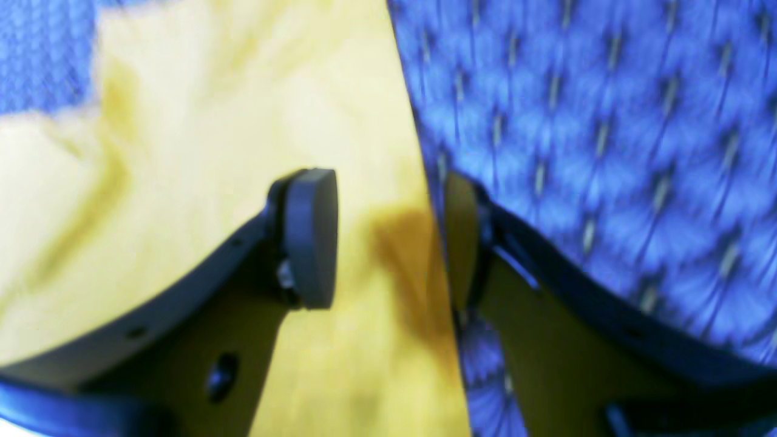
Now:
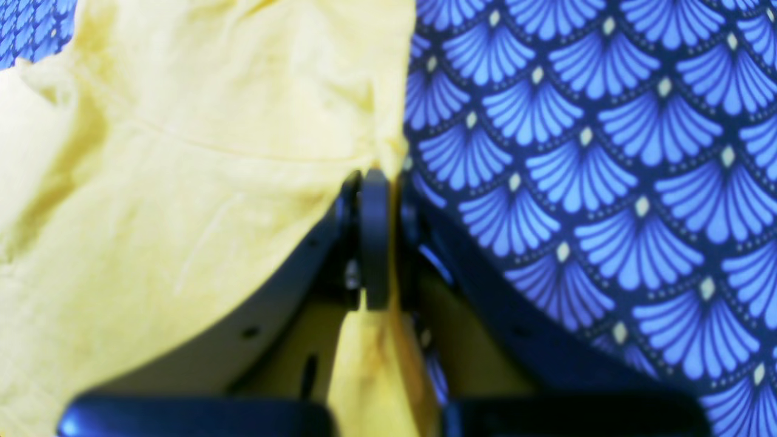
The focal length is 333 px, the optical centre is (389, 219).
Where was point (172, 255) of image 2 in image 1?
hidden
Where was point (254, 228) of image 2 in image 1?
hidden
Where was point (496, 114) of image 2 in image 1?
[462, 159]
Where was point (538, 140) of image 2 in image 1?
[498, 182]
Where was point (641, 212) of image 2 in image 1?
[587, 244]
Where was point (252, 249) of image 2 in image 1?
hidden
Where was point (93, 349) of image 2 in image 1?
hidden
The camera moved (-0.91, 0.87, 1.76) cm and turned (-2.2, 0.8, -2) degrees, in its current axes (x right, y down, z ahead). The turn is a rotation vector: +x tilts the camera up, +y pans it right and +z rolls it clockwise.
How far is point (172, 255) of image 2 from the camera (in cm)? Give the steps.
Match in image 1: hidden, so can't triangulate
Depth by eye ≈ 13.6 cm
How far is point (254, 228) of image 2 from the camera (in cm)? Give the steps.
Match in image 1: hidden, so can't triangulate
Depth by eye ≈ 12.9 cm
